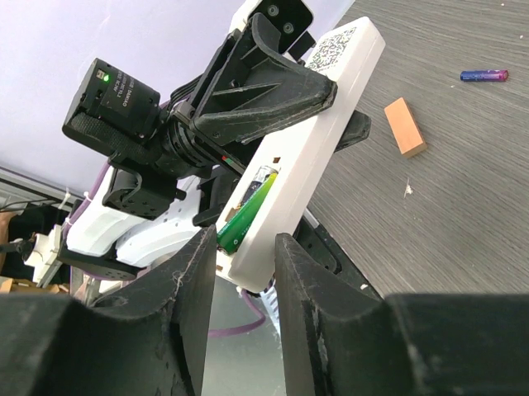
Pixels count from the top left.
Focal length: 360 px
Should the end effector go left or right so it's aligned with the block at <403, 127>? right
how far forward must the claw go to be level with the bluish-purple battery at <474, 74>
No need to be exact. ~26 cm
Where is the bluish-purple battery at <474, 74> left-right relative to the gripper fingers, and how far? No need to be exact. right: 24 cm
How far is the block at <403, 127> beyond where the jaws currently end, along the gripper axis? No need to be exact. ~24 cm
